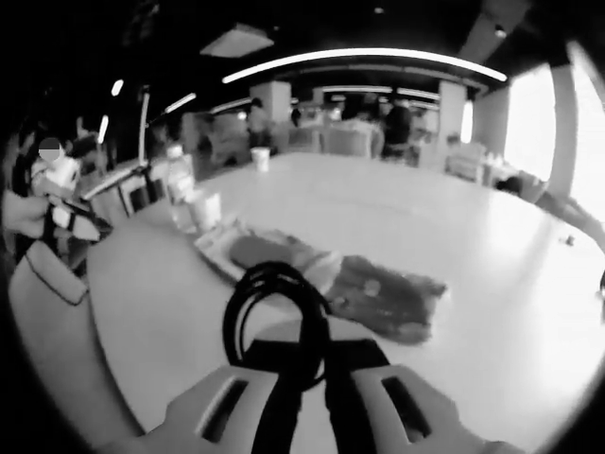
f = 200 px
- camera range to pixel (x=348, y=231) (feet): 1.2
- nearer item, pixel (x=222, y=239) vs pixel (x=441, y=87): pixel (x=222, y=239)
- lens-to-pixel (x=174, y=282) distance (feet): 0.8
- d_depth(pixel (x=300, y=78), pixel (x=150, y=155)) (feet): 2.0
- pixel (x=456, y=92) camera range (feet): 9.8
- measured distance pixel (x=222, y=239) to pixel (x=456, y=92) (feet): 18.4
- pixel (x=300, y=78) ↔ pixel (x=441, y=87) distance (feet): 11.3
